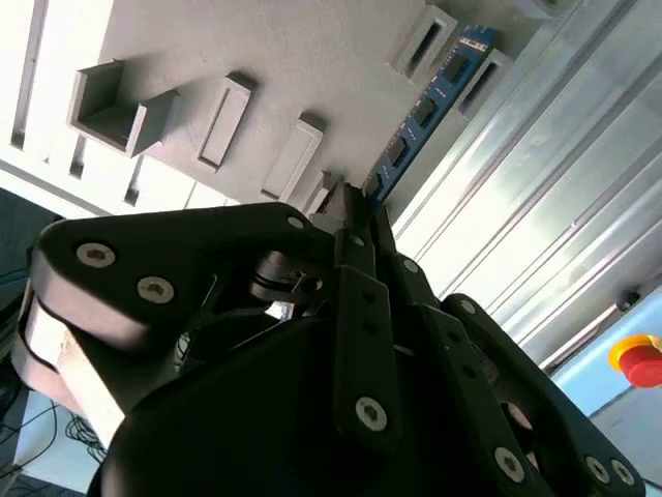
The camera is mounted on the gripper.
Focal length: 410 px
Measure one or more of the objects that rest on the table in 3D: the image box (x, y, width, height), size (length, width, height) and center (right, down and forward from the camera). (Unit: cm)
gray slotted block: [68, 61, 109, 96]; [4.3, 3.5, 3.8]; [-11.7, -7.9, 23.0] cm

